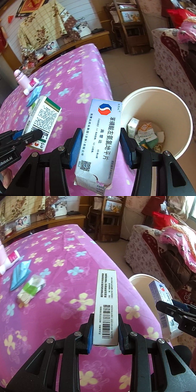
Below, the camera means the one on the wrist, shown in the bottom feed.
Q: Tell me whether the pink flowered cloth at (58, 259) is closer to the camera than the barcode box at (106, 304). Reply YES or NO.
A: NO
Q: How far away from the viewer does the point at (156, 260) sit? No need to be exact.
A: 578 millimeters
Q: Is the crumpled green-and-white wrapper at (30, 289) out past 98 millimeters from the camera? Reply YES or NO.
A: YES
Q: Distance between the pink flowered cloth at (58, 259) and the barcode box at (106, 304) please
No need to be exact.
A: 259 millimeters
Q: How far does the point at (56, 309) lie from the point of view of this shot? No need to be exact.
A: 184 millimeters
